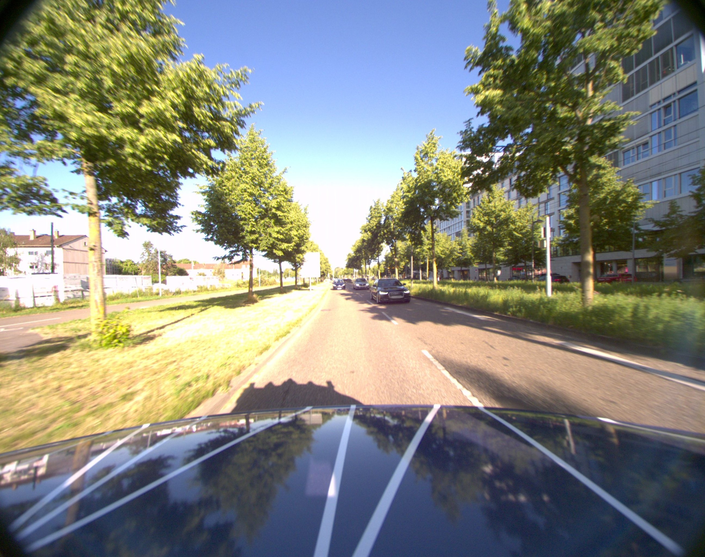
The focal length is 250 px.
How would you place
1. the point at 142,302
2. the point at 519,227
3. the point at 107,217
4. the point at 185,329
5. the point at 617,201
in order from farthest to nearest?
1. the point at 519,227
2. the point at 142,302
3. the point at 617,201
4. the point at 185,329
5. the point at 107,217

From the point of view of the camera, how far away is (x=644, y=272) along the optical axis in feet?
114

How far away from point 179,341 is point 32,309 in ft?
45.6

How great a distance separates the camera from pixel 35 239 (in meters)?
52.0

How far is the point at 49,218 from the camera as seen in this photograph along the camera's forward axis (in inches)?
225

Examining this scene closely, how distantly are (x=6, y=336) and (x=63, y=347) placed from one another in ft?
14.1

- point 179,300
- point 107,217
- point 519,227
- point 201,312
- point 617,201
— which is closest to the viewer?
point 107,217

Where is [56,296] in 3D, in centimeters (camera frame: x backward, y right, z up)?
(-1518, -1820, -95)

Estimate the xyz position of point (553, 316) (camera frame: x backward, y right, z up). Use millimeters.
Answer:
(-6457, 5202, -919)

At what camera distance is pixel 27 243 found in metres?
50.2

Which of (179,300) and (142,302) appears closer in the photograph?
(142,302)

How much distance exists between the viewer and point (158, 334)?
808 centimetres

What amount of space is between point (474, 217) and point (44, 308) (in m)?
34.5

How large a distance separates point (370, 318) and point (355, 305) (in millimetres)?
4618

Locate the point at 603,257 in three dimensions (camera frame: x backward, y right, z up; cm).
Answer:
(-3936, 3977, 370)

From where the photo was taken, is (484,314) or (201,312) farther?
(201,312)

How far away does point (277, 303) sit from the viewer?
15.8 metres

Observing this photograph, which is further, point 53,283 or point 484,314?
point 53,283

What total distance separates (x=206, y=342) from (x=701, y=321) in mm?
10411

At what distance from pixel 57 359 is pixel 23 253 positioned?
6424cm

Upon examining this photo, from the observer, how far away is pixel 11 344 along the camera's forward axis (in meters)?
7.01

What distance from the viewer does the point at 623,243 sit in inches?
975

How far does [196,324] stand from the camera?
9737mm
